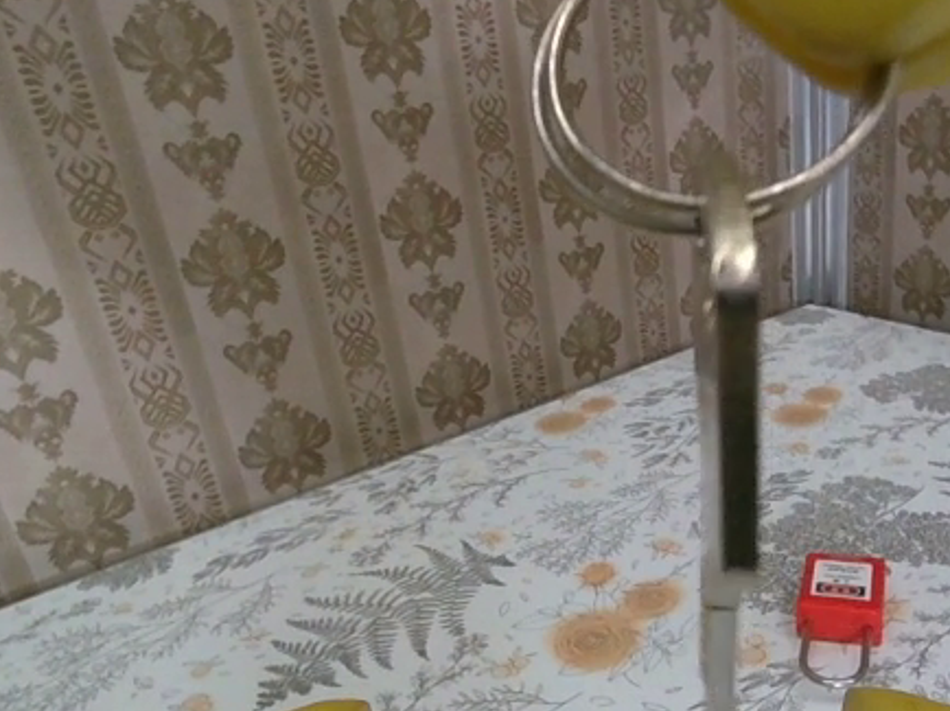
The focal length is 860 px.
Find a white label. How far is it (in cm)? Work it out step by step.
Pixel: (843, 580)
Opposite edges: (812, 577), (869, 583)
Apparent size = √((869 − 812)² + (583 − 577)²) = 57 px
Physical size ≈ 2.6 cm
Distance from the camera = focal length × physical size / apparent size = 860 × 2.6 / 57 = 39.2 cm
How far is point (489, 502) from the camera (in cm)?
56.3
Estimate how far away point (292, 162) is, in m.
0.58
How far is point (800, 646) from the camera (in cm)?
40.0
